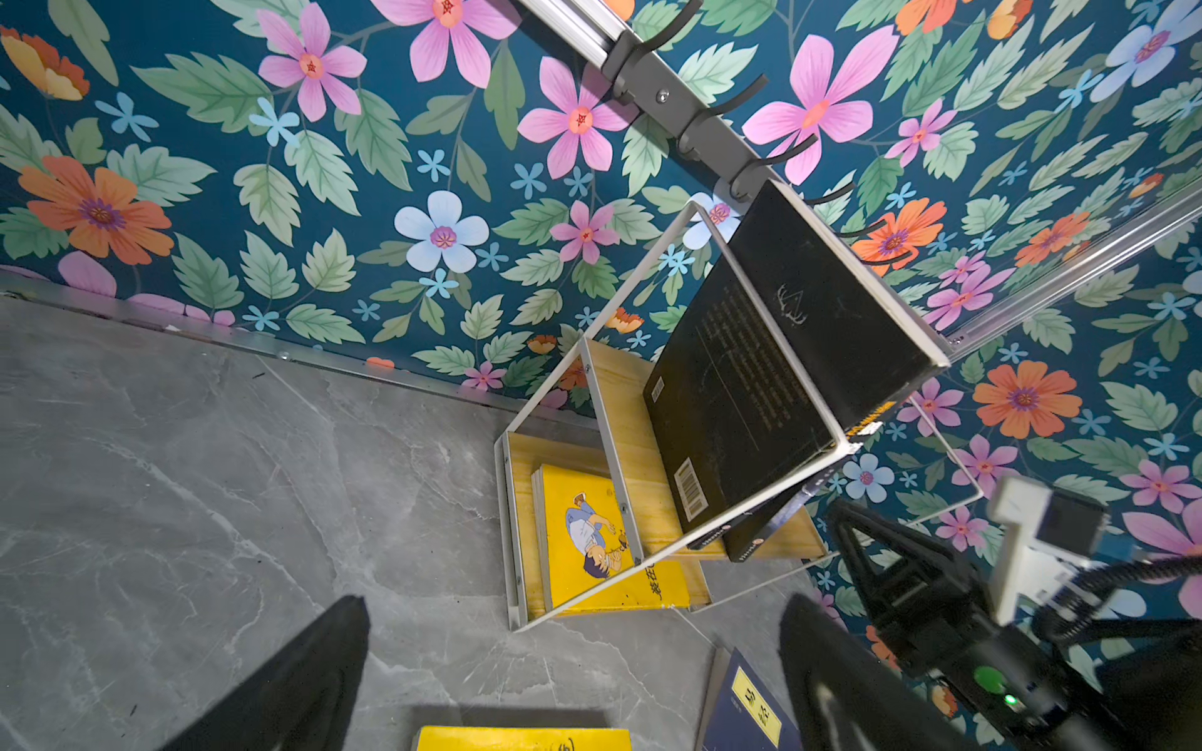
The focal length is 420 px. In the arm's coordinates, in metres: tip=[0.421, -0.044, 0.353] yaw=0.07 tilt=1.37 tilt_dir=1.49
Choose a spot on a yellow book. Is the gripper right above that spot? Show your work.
Yellow book: pixel (582, 536)
Where the gripper would land: below the picture
Gap right in the picture: about 0.200 m
Gap up in the picture: about 0.213 m
Picture right, in the arm's axes = (cos(yaw), sin(yaw)) = (cos(0.07), sin(0.07)) = (0.998, 0.070)
Picture up, in the arm's axes = (-sin(yaw), cos(yaw)) = (-0.070, 0.998)
Move = gap right * picture right + gap up * picture up = 0.200 * (0.998, 0.070) + 0.213 * (-0.070, 0.998) = (0.185, 0.227) m
New position = tip + move = (0.421, -0.044) + (0.185, 0.227) = (0.606, 0.183) m
Distance to move = sqrt(0.185^2 + 0.227^2) = 0.293 m
Lined up (within 0.02 m)? 0.293 >= 0.02, so no
